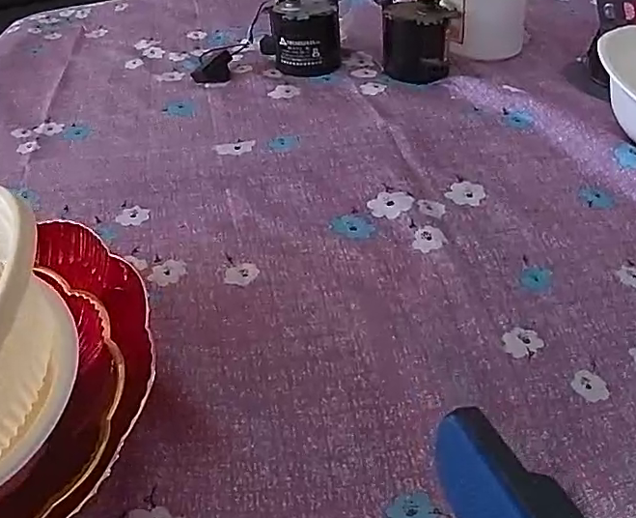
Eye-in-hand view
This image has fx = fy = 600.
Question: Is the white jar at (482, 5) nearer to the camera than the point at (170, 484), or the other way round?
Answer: Of the point at (170, 484) and the white jar at (482, 5), the camera is closer to the point at (170, 484).

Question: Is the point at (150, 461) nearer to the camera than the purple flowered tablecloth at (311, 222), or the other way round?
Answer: Of the purple flowered tablecloth at (311, 222) and the point at (150, 461), the camera is closer to the point at (150, 461).

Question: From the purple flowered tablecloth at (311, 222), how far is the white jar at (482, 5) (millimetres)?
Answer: The segment joining the purple flowered tablecloth at (311, 222) and the white jar at (482, 5) has a length of 282 mm.

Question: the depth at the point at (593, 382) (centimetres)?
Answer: From where the picture was taken, the point at (593, 382) is about 25.6 cm away.

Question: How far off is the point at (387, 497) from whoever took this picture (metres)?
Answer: The point at (387, 497) appears at a camera distance of 0.218 m.

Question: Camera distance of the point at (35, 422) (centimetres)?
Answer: The point at (35, 422) is at a depth of 18.2 cm.

